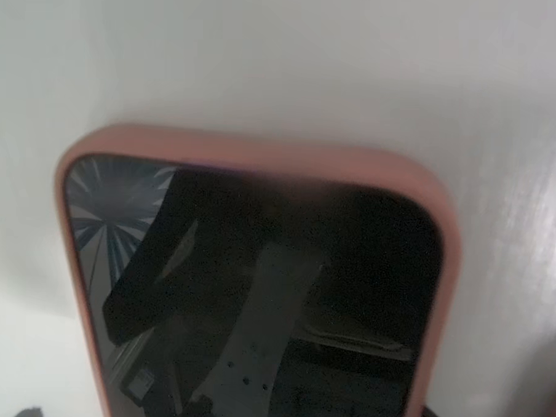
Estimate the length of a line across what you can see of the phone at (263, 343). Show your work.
Actual size ≈ 7.6 cm
Opposite edges: (87, 343), (438, 343)
Size in the image = 438 - 87 = 351 px
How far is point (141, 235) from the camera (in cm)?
8.3
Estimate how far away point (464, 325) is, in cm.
8.1
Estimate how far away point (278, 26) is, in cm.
6.7
